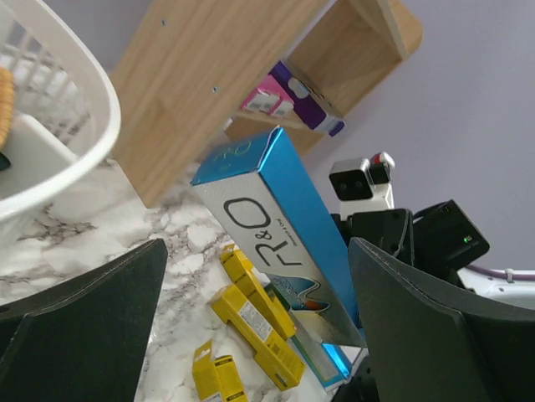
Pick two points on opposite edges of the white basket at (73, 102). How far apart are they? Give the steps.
Actual span ~ 10.6 cm
Opposite edges: (13, 123), (119, 123)
Apparent span = 119 - 13 = 106 px
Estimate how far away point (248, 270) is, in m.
0.52
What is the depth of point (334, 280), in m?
0.22
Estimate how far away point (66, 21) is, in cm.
55.0
